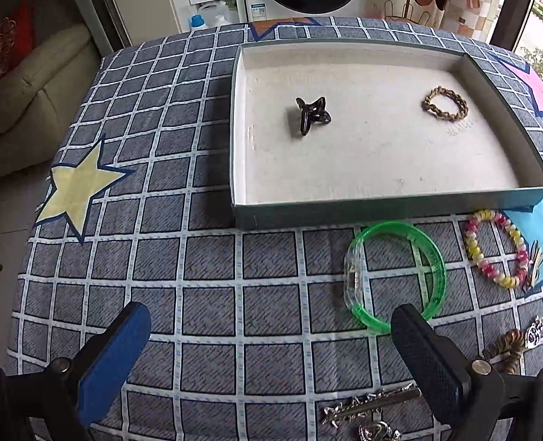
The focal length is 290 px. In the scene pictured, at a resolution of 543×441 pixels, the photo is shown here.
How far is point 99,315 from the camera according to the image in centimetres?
18.4

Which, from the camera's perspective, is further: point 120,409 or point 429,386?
point 120,409

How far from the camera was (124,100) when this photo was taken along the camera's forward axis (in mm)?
301

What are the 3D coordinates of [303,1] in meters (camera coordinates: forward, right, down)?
(0.991, 0.143, -0.959)

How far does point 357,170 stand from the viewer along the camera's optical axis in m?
0.220

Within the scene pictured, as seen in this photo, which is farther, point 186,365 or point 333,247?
point 333,247

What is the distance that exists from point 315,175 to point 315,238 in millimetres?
53

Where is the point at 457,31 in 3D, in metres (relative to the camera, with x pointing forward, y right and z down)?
(0.726, 0.690, -0.702)

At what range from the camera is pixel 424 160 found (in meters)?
0.220

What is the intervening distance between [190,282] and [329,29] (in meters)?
0.371

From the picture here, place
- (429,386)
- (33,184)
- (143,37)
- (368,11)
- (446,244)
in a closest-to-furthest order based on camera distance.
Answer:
(429,386)
(446,244)
(143,37)
(33,184)
(368,11)

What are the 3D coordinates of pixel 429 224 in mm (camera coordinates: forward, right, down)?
(198, 122, 3)

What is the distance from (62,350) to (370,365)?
23.3cm

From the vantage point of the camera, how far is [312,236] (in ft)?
0.662

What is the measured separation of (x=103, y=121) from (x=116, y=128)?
1.27 inches

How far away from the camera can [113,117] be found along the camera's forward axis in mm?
287

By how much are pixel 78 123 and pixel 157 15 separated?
855mm

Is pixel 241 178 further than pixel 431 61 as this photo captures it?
No

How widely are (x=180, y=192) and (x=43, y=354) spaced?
192 millimetres

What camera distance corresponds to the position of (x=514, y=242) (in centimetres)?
18.3

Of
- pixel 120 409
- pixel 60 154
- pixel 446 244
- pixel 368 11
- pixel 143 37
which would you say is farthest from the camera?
pixel 368 11

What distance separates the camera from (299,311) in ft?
0.587

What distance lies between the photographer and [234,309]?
183 mm
